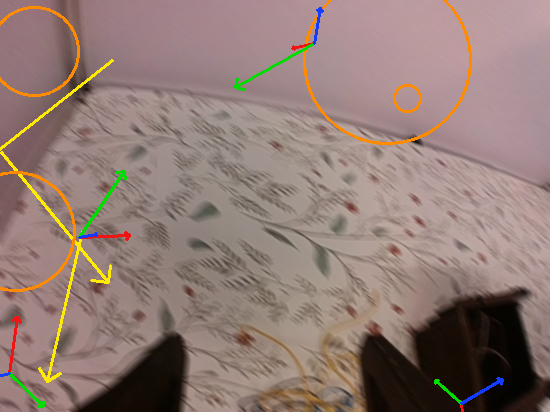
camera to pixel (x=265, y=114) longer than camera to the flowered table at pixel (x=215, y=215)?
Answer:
Yep
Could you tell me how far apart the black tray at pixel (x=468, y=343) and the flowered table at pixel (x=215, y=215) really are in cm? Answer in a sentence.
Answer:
The Euclidean distance from the black tray at pixel (x=468, y=343) to the flowered table at pixel (x=215, y=215) measures 26.9 centimetres.
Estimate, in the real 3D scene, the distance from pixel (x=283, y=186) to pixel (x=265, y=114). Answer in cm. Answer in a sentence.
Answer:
From pixel (x=283, y=186) to pixel (x=265, y=114) it is 13.9 centimetres.
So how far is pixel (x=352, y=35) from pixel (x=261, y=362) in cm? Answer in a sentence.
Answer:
Measured in 3D, the distance from pixel (x=352, y=35) to pixel (x=261, y=362) is 42.6 centimetres.
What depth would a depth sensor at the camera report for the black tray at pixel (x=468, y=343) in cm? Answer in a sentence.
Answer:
The camera is separated from the black tray at pixel (x=468, y=343) by 18.4 centimetres.
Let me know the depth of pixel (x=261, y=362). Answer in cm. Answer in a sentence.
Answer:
In camera coordinates, pixel (x=261, y=362) has a depth of 22.0 centimetres.
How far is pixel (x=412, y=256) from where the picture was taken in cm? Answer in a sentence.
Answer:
Pixel (x=412, y=256) has a depth from the camera of 32.5 centimetres.
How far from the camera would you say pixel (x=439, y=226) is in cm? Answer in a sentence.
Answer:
From the lens, pixel (x=439, y=226) is about 37.0 centimetres away.
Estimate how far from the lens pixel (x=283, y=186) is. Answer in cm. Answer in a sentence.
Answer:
Pixel (x=283, y=186) has a depth from the camera of 34.3 centimetres.
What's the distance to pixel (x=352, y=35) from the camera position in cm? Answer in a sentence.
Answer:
Pixel (x=352, y=35) is at a depth of 37.1 centimetres.
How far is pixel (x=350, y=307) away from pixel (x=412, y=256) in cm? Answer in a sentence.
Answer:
The estimated distance from pixel (x=412, y=256) to pixel (x=350, y=307) is 11.4 centimetres.
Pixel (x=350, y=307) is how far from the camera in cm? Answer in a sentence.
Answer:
The z-distance from the camera to pixel (x=350, y=307) is 26.9 centimetres.
